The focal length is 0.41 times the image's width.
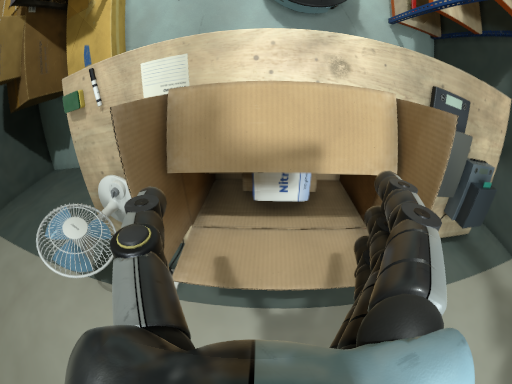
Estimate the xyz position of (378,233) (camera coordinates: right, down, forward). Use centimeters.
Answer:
(8.0, 2.7, 12.1)

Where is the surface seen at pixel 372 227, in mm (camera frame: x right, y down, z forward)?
(84, 26, 137)

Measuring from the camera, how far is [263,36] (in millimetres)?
427

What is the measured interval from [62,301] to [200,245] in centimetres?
66.7

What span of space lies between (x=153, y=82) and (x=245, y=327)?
0.72 metres

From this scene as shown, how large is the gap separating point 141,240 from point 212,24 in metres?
1.52

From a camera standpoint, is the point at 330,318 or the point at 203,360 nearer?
the point at 203,360

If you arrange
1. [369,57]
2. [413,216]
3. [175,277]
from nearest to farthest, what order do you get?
[413,216] → [175,277] → [369,57]

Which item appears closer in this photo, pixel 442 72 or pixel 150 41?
pixel 442 72

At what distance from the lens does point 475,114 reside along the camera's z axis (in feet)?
1.41

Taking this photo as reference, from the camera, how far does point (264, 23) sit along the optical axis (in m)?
1.06

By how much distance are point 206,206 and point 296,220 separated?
0.697 feet

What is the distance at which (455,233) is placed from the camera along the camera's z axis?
689 millimetres

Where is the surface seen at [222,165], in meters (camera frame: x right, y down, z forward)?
(-0.049, -0.039, 0.309)

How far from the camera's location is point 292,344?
0.03m

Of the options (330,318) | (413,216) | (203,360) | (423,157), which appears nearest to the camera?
(203,360)

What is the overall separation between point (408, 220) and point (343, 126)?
0.25m

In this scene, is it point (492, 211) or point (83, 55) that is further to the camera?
point (83, 55)

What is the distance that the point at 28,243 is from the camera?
2.208 ft

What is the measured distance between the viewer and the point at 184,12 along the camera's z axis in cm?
102.5

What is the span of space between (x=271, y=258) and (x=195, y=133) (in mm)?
241

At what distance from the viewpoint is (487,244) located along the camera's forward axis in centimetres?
59.4

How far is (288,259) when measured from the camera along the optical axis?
1.157ft
